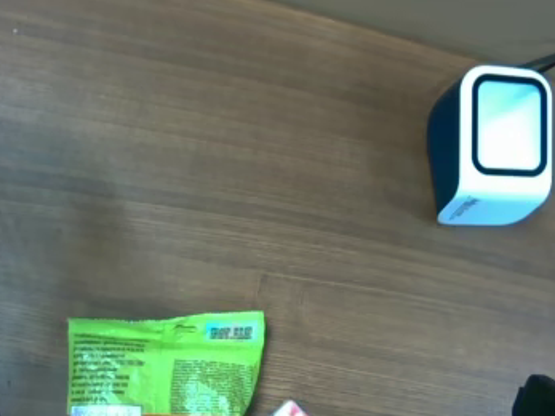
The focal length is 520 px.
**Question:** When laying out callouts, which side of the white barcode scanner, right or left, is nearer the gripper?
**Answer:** left

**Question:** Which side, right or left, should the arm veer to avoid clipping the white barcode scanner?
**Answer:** left

